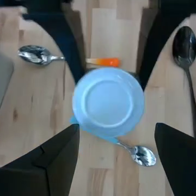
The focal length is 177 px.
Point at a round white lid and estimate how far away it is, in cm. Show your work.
Location: (108, 104)
Edges: (75, 88), (141, 117)
Size in the image = √((141 - 75)² + (117 - 88)²) = 72 px
Physical size ≈ 4.5 cm
Distance = focal length × physical size / size in the image = 177 × 4.5 / 72 = 11.1 cm
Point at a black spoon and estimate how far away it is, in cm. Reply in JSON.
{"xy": [186, 54], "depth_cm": 29.4}
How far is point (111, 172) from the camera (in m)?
0.296
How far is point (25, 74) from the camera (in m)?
0.309
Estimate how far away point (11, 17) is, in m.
0.317
